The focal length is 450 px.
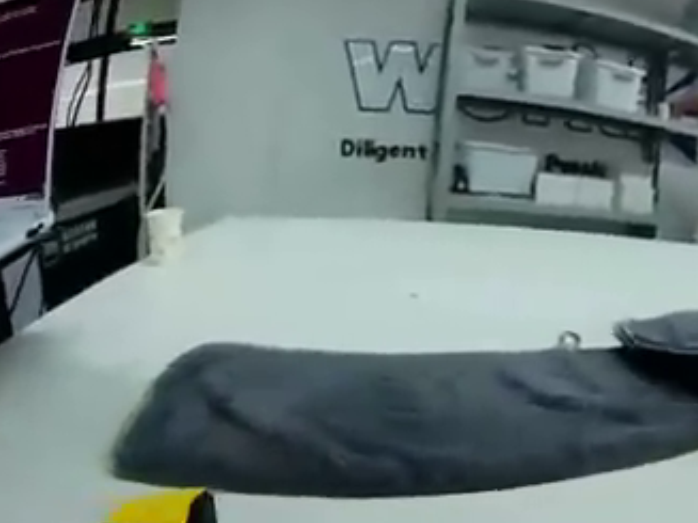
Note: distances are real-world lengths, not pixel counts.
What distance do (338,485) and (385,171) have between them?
263.7 centimetres

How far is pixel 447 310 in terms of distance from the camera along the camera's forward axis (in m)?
0.52

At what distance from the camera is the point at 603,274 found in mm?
698

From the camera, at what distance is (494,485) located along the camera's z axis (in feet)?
0.76

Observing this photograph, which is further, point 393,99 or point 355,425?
point 393,99

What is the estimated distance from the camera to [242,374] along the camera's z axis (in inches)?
13.78

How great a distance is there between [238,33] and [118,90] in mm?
1469

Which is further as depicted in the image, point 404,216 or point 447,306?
point 404,216

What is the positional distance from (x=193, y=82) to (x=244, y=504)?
2841mm

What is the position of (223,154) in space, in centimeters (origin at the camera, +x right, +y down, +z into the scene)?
(-81.3, -66.0, 272.5)

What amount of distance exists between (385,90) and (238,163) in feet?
3.29

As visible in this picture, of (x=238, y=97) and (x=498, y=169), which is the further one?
(x=238, y=97)

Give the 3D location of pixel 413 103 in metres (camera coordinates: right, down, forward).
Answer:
(0.355, -0.977, 2.670)

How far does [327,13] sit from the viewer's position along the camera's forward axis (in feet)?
8.40

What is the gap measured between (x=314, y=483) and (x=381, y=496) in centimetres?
3.9

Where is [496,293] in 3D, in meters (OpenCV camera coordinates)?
(0.196, 0.042, 0.582)

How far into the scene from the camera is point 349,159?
2775 millimetres

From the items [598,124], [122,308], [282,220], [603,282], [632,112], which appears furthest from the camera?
[598,124]

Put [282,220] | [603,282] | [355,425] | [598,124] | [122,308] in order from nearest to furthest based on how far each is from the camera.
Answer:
[355,425] < [122,308] < [603,282] < [282,220] < [598,124]

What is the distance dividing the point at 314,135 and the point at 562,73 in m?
1.49

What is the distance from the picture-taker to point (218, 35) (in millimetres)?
2535

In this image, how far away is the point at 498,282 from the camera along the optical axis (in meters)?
0.64

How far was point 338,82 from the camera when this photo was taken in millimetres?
2666
